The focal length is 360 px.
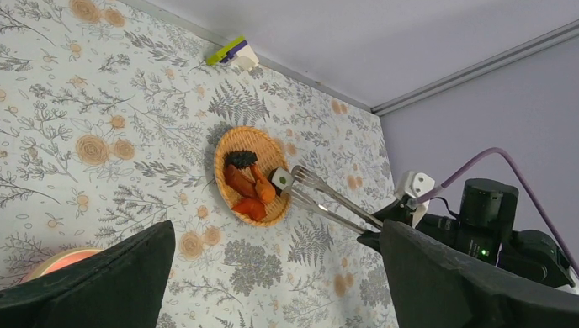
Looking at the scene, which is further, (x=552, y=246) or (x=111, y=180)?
(x=552, y=246)

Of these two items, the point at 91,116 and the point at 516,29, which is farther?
the point at 516,29

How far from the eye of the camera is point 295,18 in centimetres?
70.0

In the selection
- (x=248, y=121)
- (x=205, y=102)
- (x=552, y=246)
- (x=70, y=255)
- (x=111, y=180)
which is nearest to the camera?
(x=70, y=255)

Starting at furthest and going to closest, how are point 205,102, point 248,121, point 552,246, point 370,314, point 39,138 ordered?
point 370,314 → point 248,121 → point 205,102 → point 552,246 → point 39,138

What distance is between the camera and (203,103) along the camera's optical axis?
0.610m

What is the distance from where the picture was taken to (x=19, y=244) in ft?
1.183

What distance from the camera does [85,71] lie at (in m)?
0.471

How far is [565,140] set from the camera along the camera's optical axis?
0.849 metres

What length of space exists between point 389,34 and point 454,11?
13.1 centimetres

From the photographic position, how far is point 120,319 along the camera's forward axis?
3.76 inches

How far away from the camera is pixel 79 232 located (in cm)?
40.6

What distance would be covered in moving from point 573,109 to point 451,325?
996 mm

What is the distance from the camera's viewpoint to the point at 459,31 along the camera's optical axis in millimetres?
826

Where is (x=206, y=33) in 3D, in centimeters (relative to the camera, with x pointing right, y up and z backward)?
(-15.2, 23.8, -66.9)

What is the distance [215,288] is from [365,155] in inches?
24.33

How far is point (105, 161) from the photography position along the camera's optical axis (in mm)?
455

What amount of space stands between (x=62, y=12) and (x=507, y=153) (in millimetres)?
980

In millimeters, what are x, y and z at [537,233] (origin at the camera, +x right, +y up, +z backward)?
(356, -100, -517)

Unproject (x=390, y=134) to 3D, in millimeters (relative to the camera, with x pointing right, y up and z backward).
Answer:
(319, 93, -1153)

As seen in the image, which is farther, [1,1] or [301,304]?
[301,304]

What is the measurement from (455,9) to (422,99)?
369 mm

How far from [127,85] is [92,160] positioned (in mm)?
127
